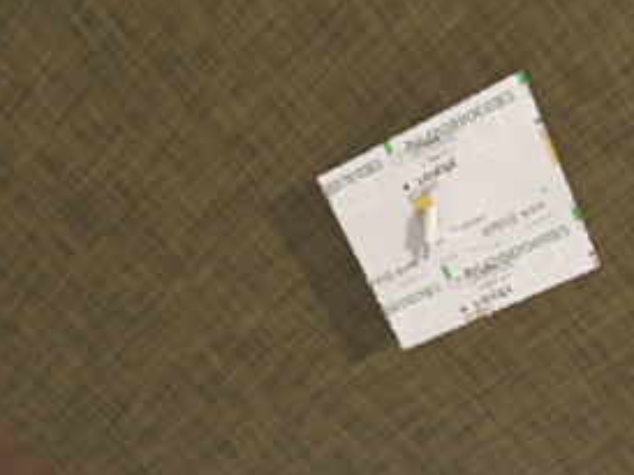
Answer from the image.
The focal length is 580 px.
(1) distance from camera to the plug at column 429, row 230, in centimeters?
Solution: 39
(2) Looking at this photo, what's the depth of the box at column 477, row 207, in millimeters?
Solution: 387
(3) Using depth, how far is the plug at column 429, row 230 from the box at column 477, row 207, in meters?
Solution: 0.04
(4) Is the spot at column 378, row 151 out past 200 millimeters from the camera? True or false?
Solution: true
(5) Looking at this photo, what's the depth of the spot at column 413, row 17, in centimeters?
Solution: 41
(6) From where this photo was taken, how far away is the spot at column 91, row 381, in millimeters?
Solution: 512
